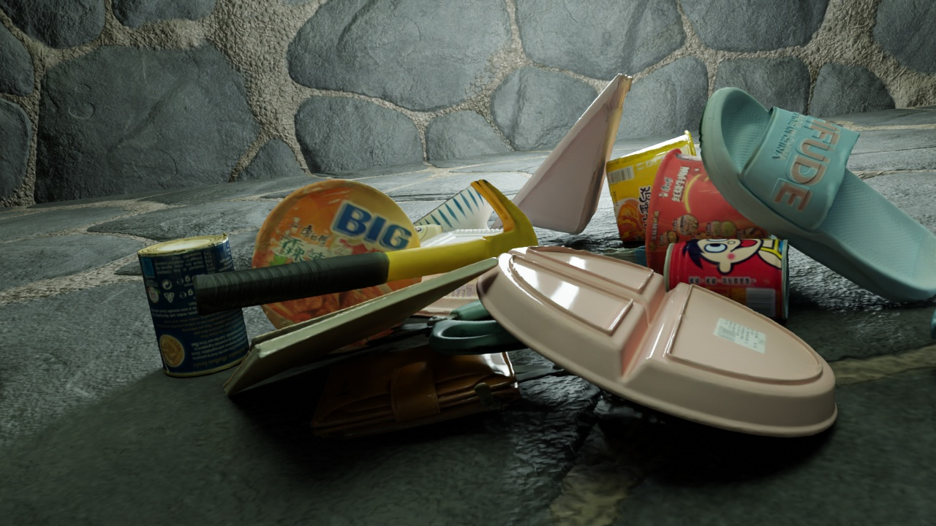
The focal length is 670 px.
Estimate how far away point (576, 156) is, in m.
0.850
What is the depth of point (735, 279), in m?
0.532
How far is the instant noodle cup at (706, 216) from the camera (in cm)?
65.9
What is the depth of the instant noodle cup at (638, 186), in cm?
86.2
